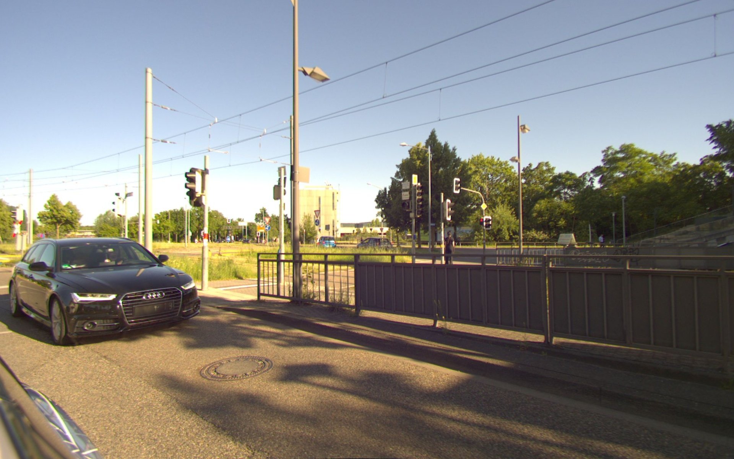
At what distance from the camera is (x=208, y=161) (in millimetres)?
9936

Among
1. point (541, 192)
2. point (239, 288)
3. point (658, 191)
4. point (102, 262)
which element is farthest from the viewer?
point (541, 192)

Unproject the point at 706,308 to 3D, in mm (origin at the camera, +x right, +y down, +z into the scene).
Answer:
(2946, 663, 3254)

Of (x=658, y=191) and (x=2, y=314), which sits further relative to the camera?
(x=658, y=191)

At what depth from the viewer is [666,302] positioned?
3.48 metres

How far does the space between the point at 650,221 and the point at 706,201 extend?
653cm

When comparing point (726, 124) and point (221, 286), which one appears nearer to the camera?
point (221, 286)

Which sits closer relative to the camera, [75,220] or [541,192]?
[541,192]

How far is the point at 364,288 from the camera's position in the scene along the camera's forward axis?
1027cm

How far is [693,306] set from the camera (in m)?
3.34

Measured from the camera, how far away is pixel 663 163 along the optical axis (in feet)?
201

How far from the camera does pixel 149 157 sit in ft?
56.4

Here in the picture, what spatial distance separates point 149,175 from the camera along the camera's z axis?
17.2 m

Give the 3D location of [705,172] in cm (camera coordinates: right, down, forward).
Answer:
(4563, -721, 5050)

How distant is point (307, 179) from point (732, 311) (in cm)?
623

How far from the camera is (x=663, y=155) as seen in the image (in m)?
61.9

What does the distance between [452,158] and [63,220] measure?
7968cm

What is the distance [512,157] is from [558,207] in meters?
51.7

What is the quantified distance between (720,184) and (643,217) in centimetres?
1076

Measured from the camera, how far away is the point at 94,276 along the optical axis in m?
5.94

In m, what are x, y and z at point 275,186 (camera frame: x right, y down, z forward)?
(-2.71, -1.29, 11.97)

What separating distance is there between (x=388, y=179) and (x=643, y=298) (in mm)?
47819

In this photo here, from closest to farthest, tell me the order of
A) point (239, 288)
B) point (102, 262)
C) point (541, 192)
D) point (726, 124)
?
point (102, 262) → point (239, 288) → point (726, 124) → point (541, 192)
